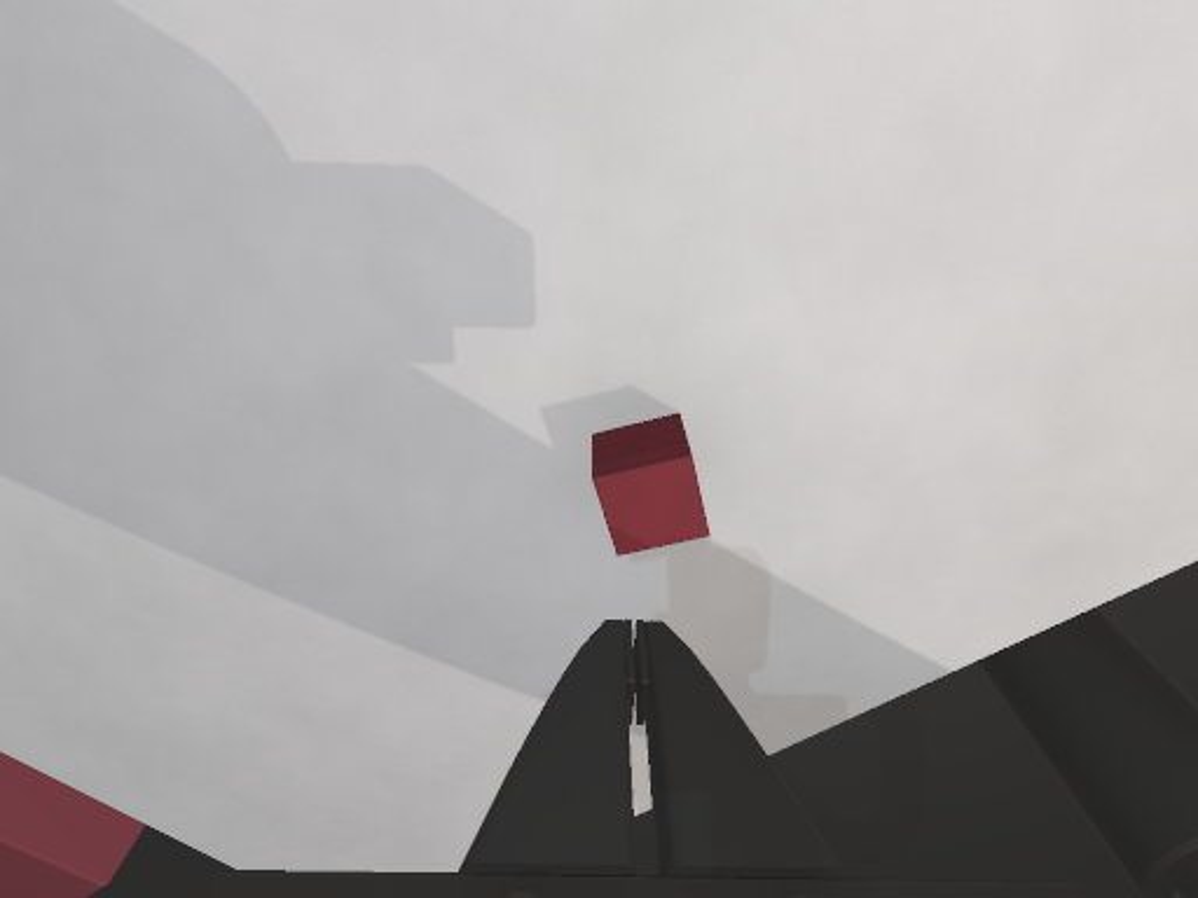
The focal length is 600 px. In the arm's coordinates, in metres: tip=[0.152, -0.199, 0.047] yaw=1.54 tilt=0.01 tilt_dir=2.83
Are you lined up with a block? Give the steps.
Block: pixel (649, 485)
Spot straight below the gripper: (620, 480)
Error right in the image: about 0.009 m
Error up in the image: about -0.002 m
Image right, in the arm's axes = (cos(yaw), sin(yaw)) = (cos(1.54), sin(1.54)) = (0.031, 1.000)
Image up, in the arm's axes = (-sin(yaw), cos(yaw)) = (-1.000, 0.031)
Move = error right * image right + error up * image up = 0.009 * (0.031, 1.000) + (-0.002) * (-1.000, 0.031) = (0.002, 0.009) m
Goal = tip + move = (0.152, -0.199) + (0.002, 0.009) = (0.154, -0.190) m
Length of the move = sqrt(0.002^2 + 0.009^2) = 0.009 m
Lined up (within 0.02 m)? 0.009 < 0.02, so yes
